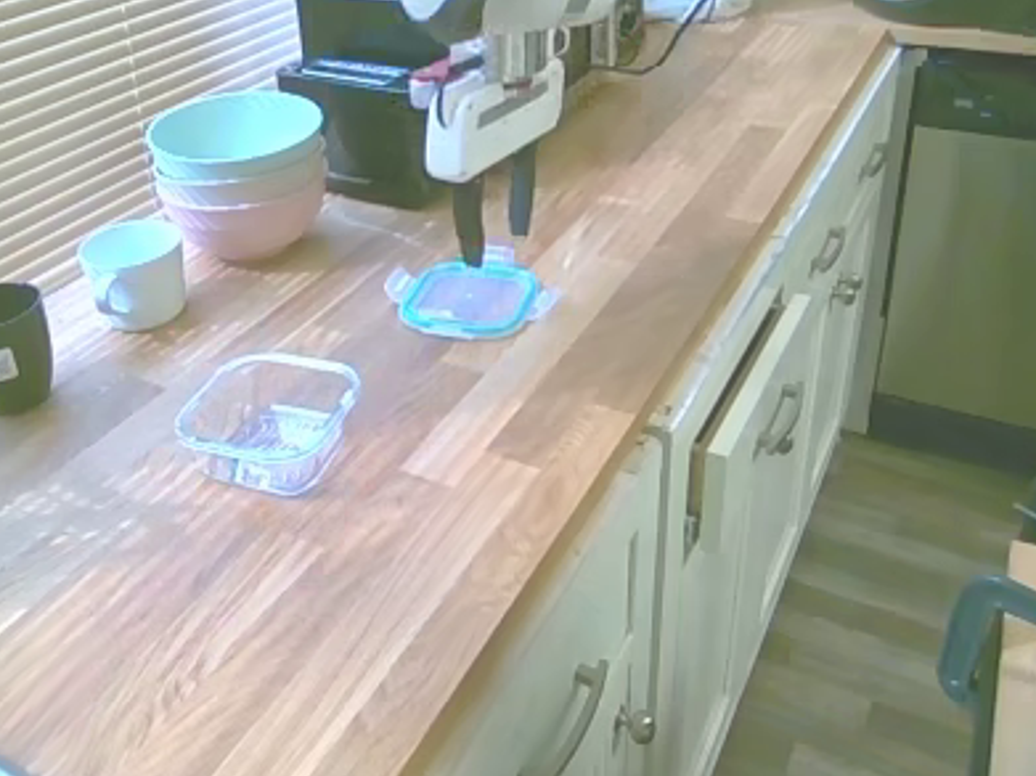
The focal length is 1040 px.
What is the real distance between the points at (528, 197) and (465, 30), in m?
0.283
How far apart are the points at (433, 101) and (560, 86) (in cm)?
18.0
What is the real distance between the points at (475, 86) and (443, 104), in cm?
3.8
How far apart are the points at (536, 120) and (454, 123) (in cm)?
14.2
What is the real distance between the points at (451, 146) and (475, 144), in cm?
3.0
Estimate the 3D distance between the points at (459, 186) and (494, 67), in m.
0.108
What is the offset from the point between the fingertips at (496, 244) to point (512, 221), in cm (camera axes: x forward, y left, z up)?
3.0, -1.7, 2.3
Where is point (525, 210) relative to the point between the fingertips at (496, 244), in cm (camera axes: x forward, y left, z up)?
1.7, -2.9, 3.3
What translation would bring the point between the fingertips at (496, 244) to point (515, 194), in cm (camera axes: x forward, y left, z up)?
1.8, -1.9, 4.8
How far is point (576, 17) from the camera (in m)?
0.790
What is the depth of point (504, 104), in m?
0.911
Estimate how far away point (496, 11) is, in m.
0.746
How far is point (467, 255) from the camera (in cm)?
94.8
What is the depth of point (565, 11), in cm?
78.1
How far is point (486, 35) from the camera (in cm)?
77.0
